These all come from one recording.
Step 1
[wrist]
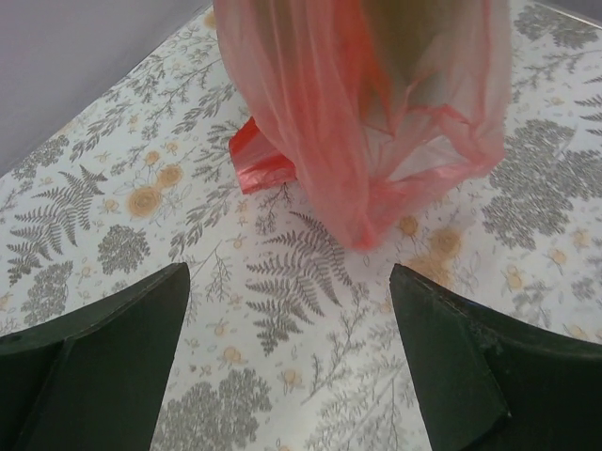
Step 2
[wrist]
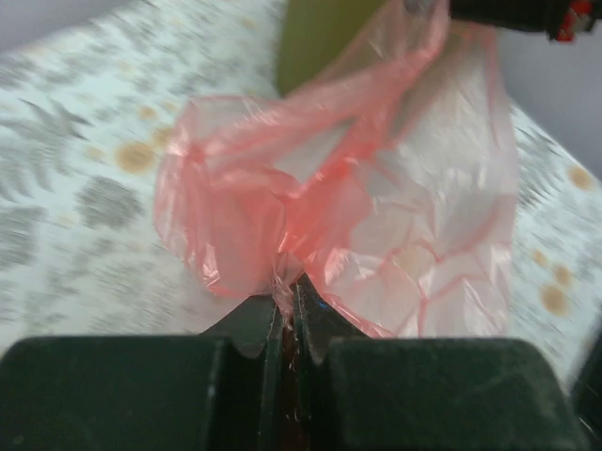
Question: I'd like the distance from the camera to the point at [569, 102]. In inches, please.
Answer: 22.5 inches

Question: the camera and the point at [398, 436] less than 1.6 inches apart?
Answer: Yes

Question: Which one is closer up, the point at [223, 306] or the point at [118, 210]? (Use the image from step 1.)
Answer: The point at [223, 306]

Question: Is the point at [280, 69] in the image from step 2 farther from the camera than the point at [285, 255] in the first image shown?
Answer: Yes

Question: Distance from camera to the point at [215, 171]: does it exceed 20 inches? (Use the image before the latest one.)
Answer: No

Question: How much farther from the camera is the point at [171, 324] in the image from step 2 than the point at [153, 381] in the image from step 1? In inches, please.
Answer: 9.2 inches

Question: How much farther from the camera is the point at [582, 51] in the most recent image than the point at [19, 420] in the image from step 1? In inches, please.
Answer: 18.1 inches

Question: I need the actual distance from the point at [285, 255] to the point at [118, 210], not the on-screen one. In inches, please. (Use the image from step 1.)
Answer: 8.1 inches

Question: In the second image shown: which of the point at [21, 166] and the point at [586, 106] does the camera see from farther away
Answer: The point at [586, 106]

